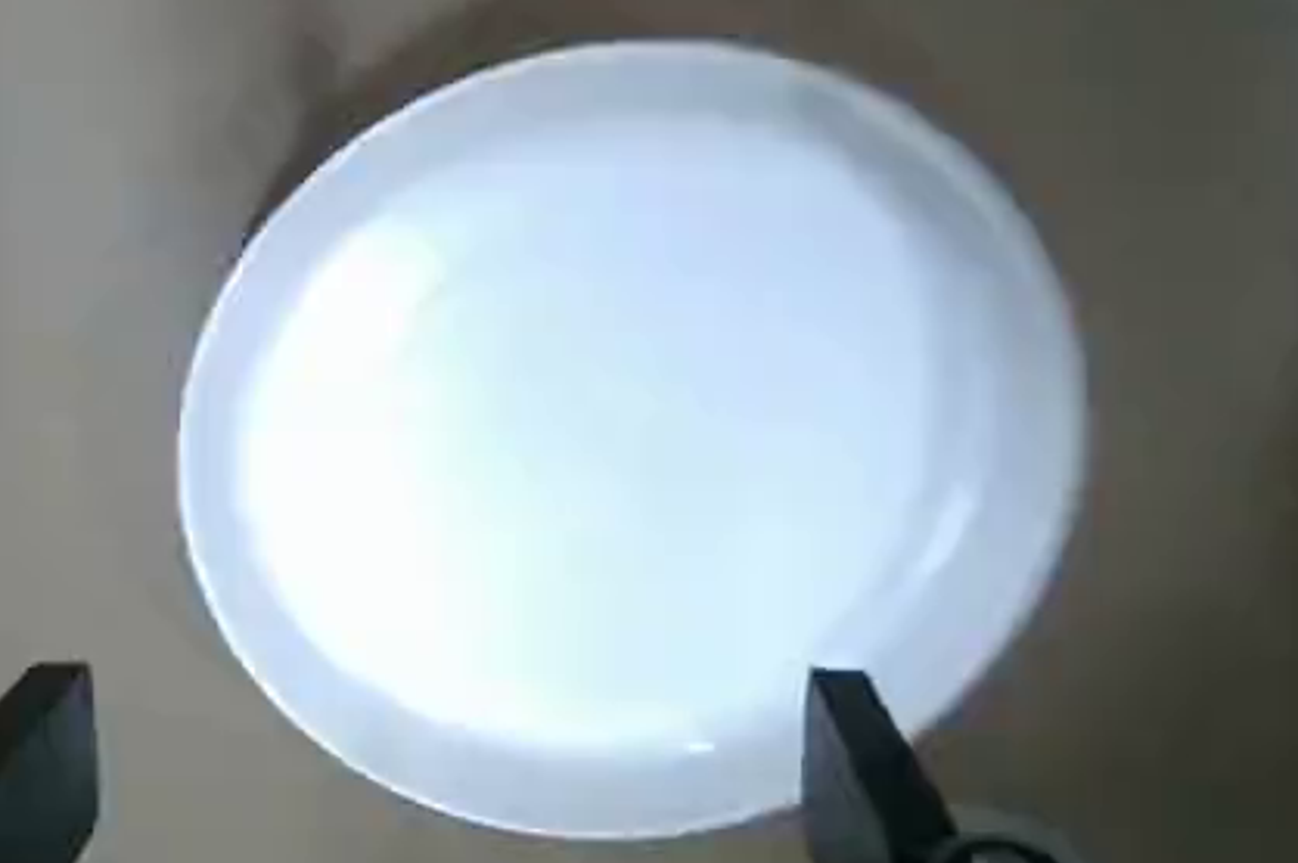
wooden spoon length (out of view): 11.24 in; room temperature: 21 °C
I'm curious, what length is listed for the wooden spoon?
The wooden spoon's length is listed as 11.24 in.
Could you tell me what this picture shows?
A round white dish sits on a dull greyish-brown surface, with the dark fingers of a gripper reaching in from the bottom of the view.
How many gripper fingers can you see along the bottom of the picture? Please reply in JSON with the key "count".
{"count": 2}
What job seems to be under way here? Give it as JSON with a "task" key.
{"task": "possibly reaching for or handling a dish with a gripper"}
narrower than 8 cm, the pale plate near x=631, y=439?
nope
